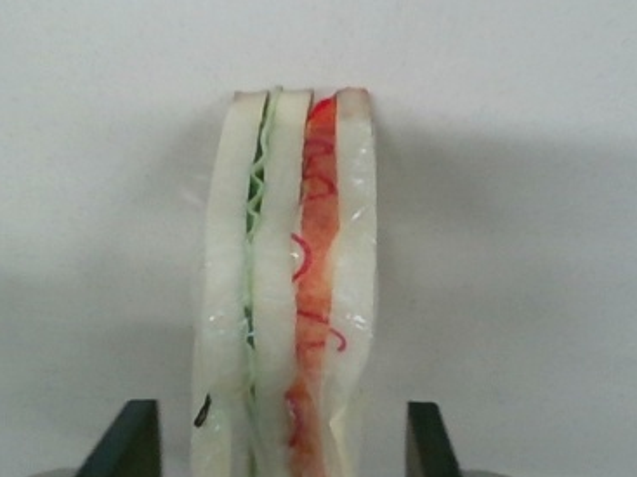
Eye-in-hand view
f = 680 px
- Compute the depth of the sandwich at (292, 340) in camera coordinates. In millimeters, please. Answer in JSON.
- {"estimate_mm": 179}
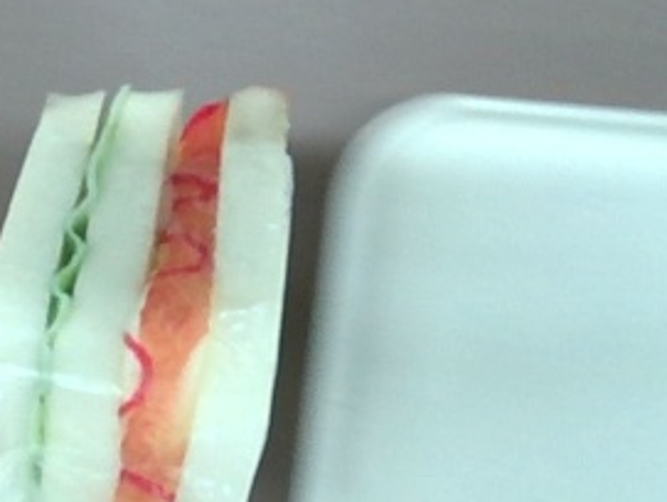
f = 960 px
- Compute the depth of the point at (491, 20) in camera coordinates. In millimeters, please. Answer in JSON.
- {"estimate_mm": 302}
